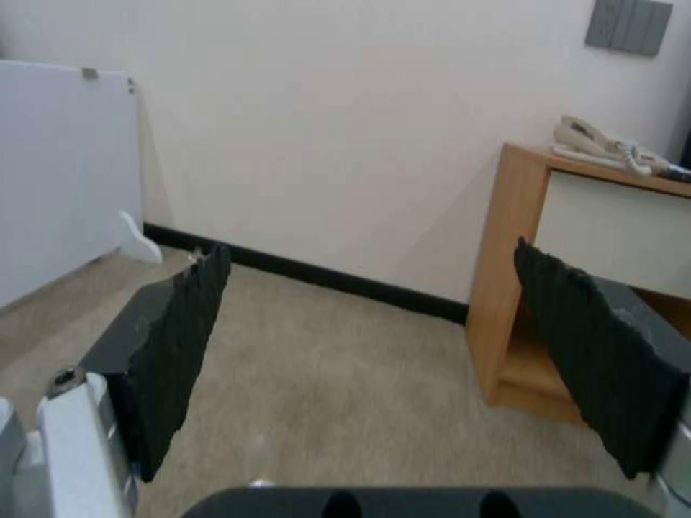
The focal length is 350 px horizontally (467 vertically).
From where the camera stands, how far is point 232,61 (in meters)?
1.03

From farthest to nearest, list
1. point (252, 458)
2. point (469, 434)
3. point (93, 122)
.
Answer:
point (93, 122), point (469, 434), point (252, 458)

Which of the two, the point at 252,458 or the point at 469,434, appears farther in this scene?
the point at 469,434

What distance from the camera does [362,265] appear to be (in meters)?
1.13

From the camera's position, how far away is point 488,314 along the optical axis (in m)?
0.90

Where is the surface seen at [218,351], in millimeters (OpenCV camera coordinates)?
(-301, 163, 819)

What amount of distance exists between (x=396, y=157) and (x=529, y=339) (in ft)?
1.70

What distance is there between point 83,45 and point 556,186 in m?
1.35

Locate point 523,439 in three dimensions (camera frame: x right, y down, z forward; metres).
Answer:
(0.380, 0.292, 0.751)

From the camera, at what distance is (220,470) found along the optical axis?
585 mm

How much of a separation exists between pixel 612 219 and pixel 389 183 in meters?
0.55

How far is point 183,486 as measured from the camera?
0.55 m

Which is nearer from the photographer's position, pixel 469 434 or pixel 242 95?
pixel 469 434

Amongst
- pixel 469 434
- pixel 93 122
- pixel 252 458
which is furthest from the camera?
pixel 93 122

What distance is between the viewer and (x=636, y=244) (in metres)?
0.68

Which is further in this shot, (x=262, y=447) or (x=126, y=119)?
(x=126, y=119)

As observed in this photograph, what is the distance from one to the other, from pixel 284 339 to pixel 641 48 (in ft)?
3.41

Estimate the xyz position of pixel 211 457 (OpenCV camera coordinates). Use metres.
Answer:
(-0.234, 0.257, 0.601)

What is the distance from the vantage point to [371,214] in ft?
3.55

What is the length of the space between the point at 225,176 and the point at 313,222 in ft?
1.00

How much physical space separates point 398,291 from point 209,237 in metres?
0.65

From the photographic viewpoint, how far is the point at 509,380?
2.653ft

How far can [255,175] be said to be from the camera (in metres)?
1.11
